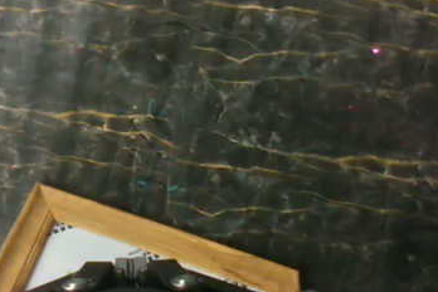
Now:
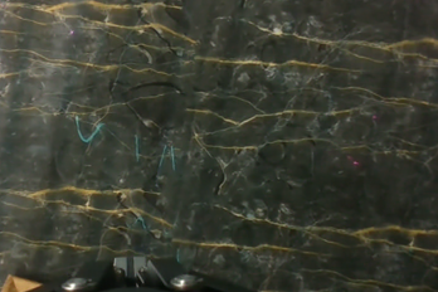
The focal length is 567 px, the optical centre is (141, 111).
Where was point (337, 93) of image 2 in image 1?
[327, 37]
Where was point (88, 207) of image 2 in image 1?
[105, 128]
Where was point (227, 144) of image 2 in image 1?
[227, 78]
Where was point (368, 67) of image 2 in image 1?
[356, 15]
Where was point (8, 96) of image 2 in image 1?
[41, 29]
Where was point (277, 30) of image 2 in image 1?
out of view
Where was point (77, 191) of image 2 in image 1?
[96, 115]
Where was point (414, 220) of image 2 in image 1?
[389, 152]
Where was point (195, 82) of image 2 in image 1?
[203, 23]
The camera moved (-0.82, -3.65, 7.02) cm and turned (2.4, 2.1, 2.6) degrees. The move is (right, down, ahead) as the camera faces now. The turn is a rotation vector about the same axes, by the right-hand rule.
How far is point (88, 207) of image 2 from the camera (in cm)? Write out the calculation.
In image 1: (105, 128)
Lens distortion: small
Corrected for the turn = (105, 128) rotated by (-2.4, -2.1, -2.6) degrees = (85, 154)
Parallax in y = 154 − 207 = -53 px
Pixels from centre = 154 − 111 = 43 px
Depth = (focal length × move down − pixels from centre × move ahead) ÷ parallax = (567 × (-3.65) − 43 × 7.02) ÷ (-53) = (-2069.55 − 301.86) ÷ (-53) = -2371.41 ÷ (-53) = 44.7 cm
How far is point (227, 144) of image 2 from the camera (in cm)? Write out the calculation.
In image 1: (227, 78)
Lens distortion: small
Corrected for the turn = (227, 78) rotated by (-2.4, -2.1, -2.6) degrees = (205, 99)
Parallax in y = 99 − 144 = -45 px
Pixels from centre = 99 − 111 = -12 px
Depth = (focal length × move down − pixels from centre × move ahead) ÷ parallax = (567 × (-3.65) − (-12) × 7.02) ÷ (-45) = (-2069.55 − (-84.24)) ÷ (-45) = -1985.31 ÷ (-45) = 44.1 cm
